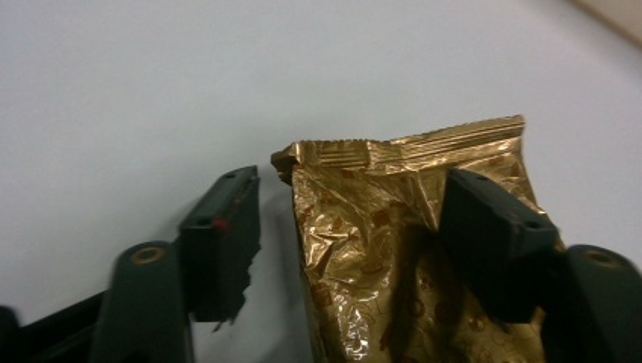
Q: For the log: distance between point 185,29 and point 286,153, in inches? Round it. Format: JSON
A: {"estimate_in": 4}
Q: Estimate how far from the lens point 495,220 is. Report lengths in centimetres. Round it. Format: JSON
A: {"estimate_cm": 7}
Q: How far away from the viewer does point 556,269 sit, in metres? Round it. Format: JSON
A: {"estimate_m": 0.06}
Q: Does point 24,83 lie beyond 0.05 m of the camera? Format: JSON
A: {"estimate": true}
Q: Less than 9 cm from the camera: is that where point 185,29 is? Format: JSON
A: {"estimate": false}
